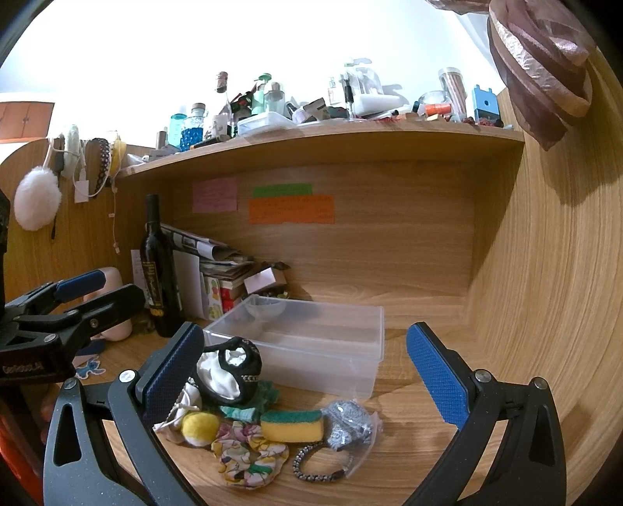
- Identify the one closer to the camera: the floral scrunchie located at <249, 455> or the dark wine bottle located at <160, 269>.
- the floral scrunchie
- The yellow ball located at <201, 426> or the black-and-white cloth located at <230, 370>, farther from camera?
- the black-and-white cloth
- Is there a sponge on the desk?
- Yes, there is.
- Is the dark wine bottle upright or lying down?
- The dark wine bottle is standing upright.
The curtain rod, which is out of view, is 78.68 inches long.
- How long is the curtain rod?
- The curtain rod is 78.68 inches long.
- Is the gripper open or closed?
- It's open.
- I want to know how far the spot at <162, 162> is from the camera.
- about 0.339 m
